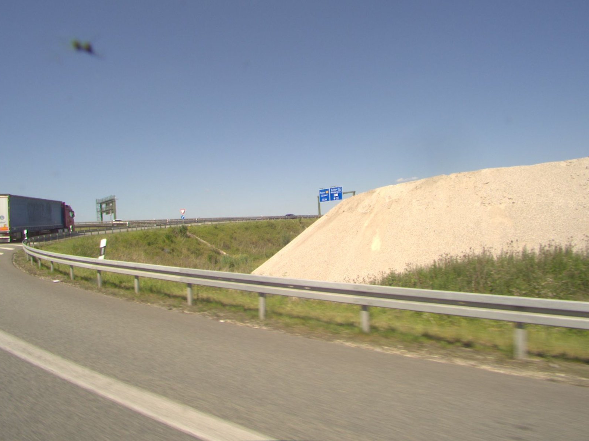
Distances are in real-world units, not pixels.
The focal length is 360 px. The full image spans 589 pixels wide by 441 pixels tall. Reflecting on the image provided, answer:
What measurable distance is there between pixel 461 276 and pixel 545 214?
53.6 feet

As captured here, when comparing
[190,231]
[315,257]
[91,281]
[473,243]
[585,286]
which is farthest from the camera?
[190,231]

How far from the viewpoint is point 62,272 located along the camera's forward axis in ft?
41.6

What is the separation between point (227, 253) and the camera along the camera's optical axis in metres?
61.6

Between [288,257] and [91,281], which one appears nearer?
[91,281]

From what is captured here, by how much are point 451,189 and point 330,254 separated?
12252 mm

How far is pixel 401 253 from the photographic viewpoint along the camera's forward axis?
93.9 ft

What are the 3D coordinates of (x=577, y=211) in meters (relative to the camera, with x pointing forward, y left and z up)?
(25.55, -19.28, 0.55)

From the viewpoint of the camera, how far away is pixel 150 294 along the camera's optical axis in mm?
8688

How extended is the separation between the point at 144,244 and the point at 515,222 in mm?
38244

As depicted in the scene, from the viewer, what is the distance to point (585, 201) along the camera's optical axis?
1030 inches

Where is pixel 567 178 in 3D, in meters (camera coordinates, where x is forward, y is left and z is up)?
(28.79, -20.90, 3.07)

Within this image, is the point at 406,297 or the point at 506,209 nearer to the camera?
the point at 406,297

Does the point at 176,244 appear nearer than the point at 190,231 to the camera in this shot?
Yes

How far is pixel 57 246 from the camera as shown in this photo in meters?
27.2

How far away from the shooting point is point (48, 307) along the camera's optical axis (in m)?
7.22

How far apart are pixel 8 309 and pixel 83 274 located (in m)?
5.81

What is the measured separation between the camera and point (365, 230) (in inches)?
1308

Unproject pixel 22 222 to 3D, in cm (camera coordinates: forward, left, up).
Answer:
(3155, 2453, -18)

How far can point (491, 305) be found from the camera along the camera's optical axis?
12.0 meters

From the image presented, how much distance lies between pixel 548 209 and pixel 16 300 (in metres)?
31.0

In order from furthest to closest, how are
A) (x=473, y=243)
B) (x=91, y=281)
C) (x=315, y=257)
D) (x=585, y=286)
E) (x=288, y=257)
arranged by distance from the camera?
(x=288, y=257) > (x=315, y=257) > (x=473, y=243) > (x=585, y=286) > (x=91, y=281)

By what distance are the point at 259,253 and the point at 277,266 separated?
105ft
